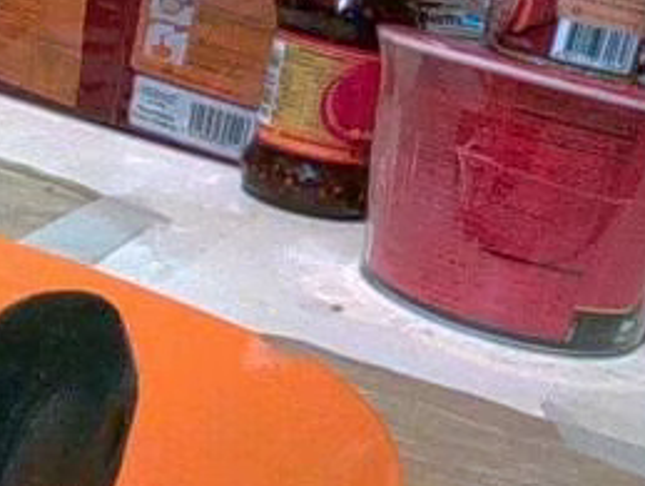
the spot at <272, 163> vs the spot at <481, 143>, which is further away spot at <272, 163>
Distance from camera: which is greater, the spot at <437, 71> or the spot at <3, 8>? spot at <3, 8>
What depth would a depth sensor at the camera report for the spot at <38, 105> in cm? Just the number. 51.3
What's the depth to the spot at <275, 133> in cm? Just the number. 42.0
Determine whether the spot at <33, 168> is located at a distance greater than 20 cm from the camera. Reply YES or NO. YES
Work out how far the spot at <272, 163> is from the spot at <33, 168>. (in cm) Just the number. 9.8
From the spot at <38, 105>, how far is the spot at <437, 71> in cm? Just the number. 27.3
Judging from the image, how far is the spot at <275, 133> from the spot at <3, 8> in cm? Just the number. 17.8
